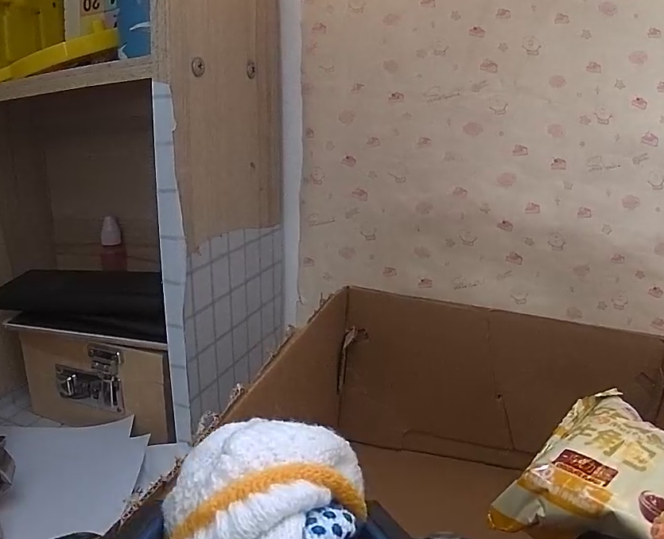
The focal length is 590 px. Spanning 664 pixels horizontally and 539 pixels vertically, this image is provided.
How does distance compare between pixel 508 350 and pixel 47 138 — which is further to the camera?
pixel 47 138

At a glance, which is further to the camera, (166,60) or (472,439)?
(472,439)

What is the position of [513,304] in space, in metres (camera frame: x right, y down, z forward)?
(0.121, 0.021, 0.383)

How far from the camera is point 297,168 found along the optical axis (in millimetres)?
405

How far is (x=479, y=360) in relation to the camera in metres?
0.364

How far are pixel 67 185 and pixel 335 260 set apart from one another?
8.99 inches

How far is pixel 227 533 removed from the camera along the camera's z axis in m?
0.103

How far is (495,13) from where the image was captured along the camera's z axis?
13.28 inches

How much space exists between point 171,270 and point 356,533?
0.216m

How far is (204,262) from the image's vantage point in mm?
323

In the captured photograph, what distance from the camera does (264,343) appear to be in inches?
16.30

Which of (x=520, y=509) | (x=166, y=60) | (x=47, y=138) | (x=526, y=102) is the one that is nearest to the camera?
(x=520, y=509)

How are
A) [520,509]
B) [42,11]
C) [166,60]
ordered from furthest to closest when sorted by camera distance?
[42,11] → [166,60] → [520,509]

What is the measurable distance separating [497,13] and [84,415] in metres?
0.396

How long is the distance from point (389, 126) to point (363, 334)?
0.136 m

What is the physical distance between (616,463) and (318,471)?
0.091 metres

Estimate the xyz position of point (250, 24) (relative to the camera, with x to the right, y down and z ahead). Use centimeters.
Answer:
(-4.6, -15.5, 34.6)

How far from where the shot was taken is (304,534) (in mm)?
105

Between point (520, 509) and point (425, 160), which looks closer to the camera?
point (520, 509)

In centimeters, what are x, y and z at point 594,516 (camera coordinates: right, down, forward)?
(7.3, 6.2, 13.8)

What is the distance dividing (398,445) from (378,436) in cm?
1.5

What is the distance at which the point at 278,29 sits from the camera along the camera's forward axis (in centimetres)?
38.2

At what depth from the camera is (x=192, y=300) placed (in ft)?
1.030
